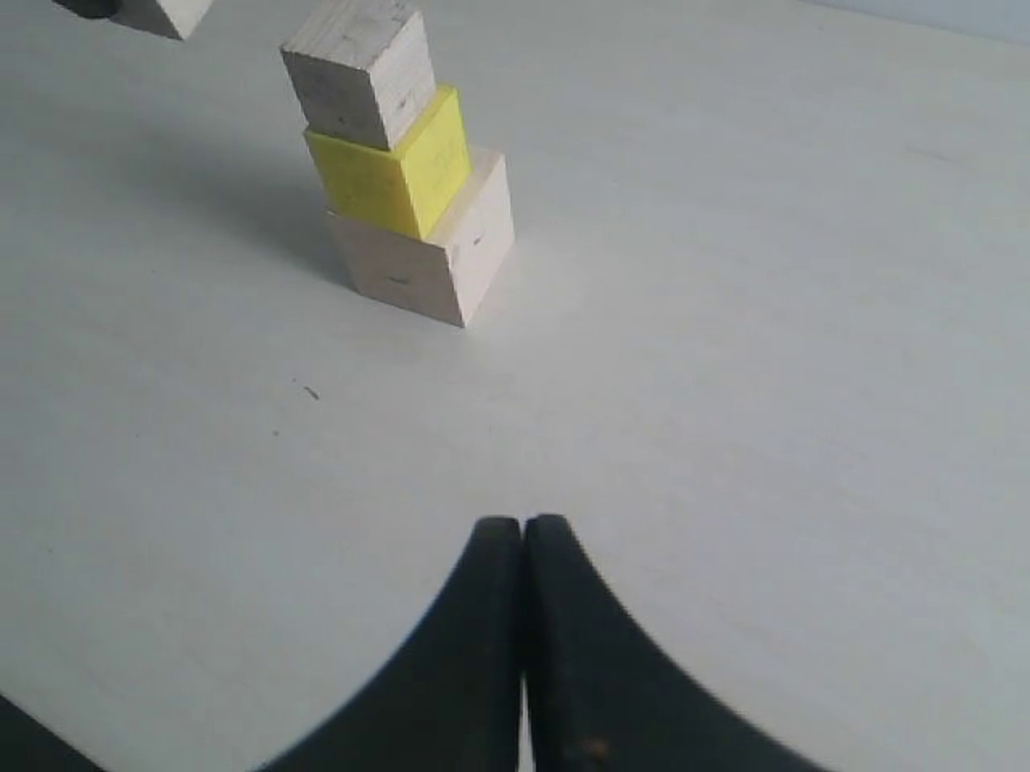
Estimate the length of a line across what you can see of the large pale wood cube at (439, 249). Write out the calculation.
Real size: about 11.3 cm
Endpoints: (355, 287), (511, 217)
Size in pixels = sqrt((511 - 355)^2 + (287 - 217)^2) = 171 px
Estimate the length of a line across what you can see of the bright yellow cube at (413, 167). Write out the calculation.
Real size: about 8.2 cm
Endpoints: (329, 195), (466, 150)
Size in pixels = sqrt((466 - 329)^2 + (195 - 150)^2) = 144 px
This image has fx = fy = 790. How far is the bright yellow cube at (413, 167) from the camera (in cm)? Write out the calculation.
Depth = focal length * real size / size in pixels = 790 * 8.2 / 144 = 45.0 cm
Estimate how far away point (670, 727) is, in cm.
6.6
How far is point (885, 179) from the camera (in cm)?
54.4
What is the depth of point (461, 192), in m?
0.464
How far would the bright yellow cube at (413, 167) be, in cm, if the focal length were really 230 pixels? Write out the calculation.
Depth = focal length * real size / size in pixels = 230 * 8.2 / 144 = 13.1 cm
